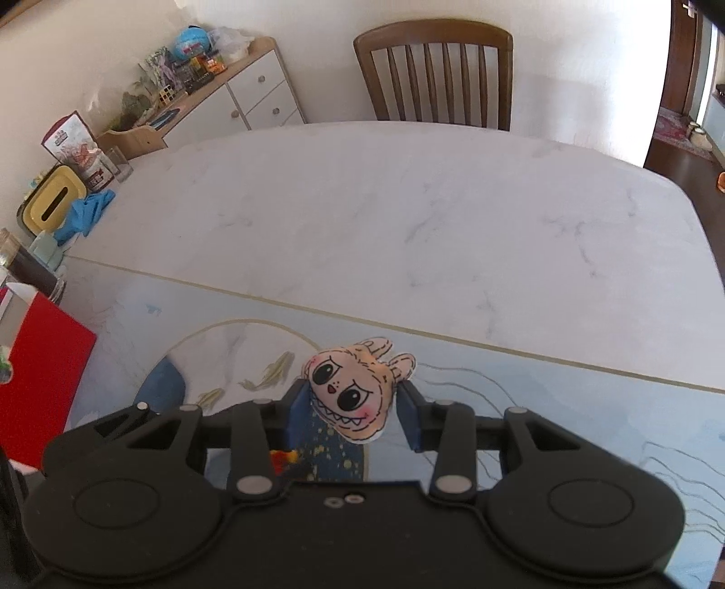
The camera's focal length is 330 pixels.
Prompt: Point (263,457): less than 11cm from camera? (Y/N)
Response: Y

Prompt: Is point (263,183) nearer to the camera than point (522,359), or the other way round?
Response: The nearer to the camera, of point (522,359) and point (263,183), is point (522,359).

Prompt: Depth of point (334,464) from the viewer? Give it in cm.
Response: The z-distance from the camera to point (334,464) is 21.1cm.

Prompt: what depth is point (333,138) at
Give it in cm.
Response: Point (333,138) has a depth from the camera of 42.1cm.

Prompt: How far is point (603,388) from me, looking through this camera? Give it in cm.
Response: The depth of point (603,388) is 18.7cm.

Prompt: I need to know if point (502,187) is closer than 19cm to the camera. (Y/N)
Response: N

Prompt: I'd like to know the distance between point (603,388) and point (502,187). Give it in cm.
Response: Taking depth into account, point (603,388) and point (502,187) are 21.4cm apart.

